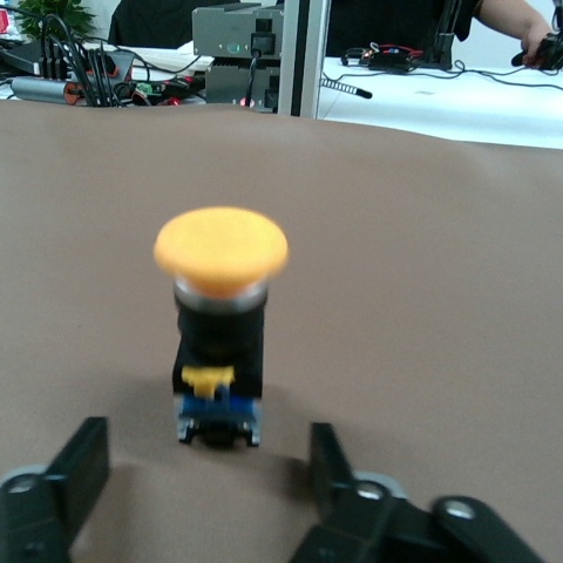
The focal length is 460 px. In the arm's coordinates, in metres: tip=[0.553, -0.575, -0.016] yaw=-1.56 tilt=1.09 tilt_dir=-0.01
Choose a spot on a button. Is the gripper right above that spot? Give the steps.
Button: at (219, 318)
Spot straight below the gripper: (208, 458)
Offset right in the image ≈ 0.004 m
Offset up in the image ≈ -0.005 m (as if seen from straight overhead; perspective puts the point's pixel above the landing spot)
Image right, in the arm's axes = (cos(yaw), sin(yaw)) = (cos(-1.56), sin(-1.56)) = (0.011, -1.000)
Image up, in the arm's axes = (-sin(yaw), cos(yaw)) = (1.000, 0.011)
Move = offset right * image right + offset up * image up = 0.004 * (0.011, -1.000) + (-0.005) * (1.000, 0.011) = (-0.005, -0.004) m
Target = tip + move = (0.553, -0.575) + (-0.005, -0.004) = (0.548, -0.579) m
Length of the move = sqrt((-0.005)^2 + (-0.004)^2) = 0.006 m
Lined up (within 0.02 m)? 0.006 < 0.02, so yes
